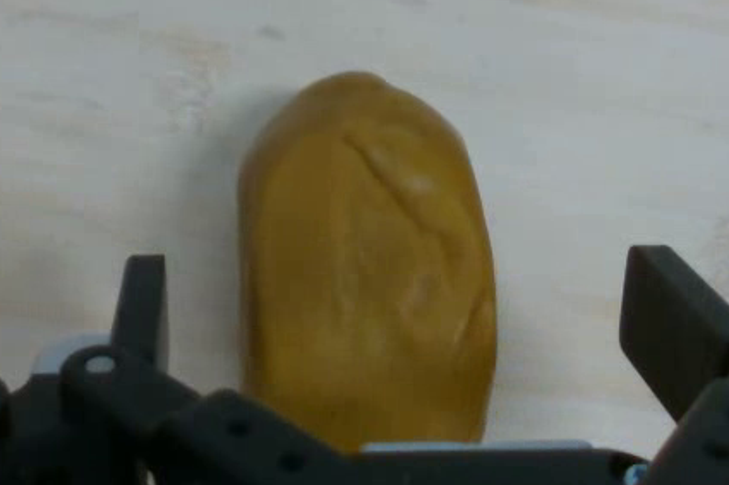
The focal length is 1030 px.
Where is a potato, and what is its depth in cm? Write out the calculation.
Location: (367, 257)
Edge pixels: (241, 266), (492, 257)
Size in pixels = √((492 − 241)² + (266 − 257)²) = 251 px
Physical size ≈ 4.7 cm
Depth = focal length × physical size ÷ size in pixels = 1030 × 4.7 ÷ 251 = 19.3 cm
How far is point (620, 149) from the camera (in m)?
0.25
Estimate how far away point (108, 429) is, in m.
0.13
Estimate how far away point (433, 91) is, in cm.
24.8
